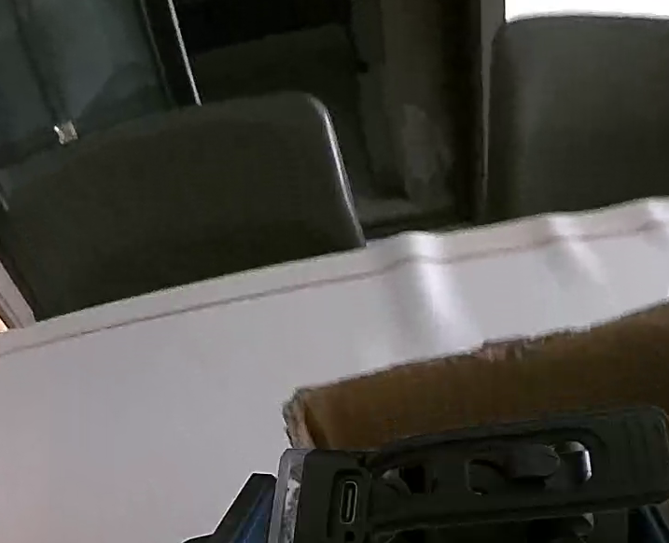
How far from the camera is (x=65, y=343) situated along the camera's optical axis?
49.4 cm

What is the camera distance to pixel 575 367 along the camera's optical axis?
0.698ft

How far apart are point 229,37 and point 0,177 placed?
5.929 ft

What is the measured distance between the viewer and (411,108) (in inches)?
60.11

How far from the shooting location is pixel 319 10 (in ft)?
9.346

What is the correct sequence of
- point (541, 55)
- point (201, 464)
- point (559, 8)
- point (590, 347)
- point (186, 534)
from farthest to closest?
1. point (559, 8)
2. point (541, 55)
3. point (201, 464)
4. point (186, 534)
5. point (590, 347)

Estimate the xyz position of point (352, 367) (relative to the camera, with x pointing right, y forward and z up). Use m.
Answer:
(0.012, 0.407, -0.068)

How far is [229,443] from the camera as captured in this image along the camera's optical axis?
14.91 inches

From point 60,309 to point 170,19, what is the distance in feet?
2.903

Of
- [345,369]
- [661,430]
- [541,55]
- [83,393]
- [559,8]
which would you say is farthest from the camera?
[559,8]

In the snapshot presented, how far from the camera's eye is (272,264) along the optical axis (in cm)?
53.7

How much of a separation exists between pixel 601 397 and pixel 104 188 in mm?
478

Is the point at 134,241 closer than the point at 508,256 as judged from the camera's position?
No

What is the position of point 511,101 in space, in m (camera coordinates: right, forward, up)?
(0.195, 0.615, 0.199)

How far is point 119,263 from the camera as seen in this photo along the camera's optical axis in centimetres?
54.7

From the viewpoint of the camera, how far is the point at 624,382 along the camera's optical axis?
0.714ft

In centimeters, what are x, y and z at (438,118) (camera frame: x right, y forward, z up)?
(27.3, 153.1, 42.5)

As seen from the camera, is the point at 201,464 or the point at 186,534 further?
the point at 201,464

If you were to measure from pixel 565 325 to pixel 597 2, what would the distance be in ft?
3.501

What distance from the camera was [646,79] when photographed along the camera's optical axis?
58.2 cm

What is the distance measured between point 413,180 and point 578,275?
127.2 centimetres

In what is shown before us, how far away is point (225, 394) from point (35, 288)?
0.297 metres

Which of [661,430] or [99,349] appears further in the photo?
[99,349]
